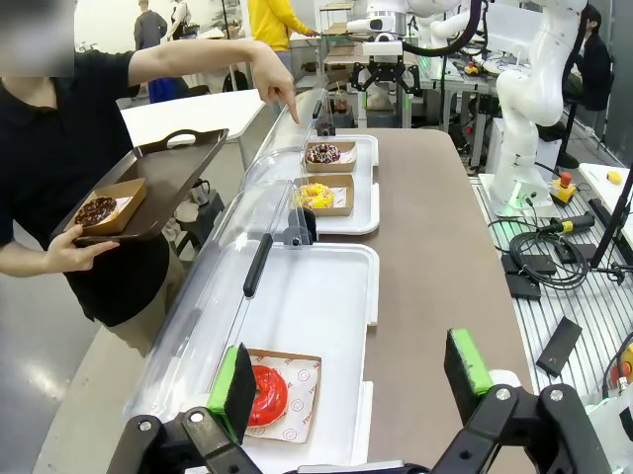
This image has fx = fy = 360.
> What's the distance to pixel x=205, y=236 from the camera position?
Maybe 1.72 m.
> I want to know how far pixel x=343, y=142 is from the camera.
Depth: 1.00 m.
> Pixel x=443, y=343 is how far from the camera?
About 0.52 m.
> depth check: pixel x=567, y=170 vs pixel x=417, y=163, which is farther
That would be pixel x=567, y=170.
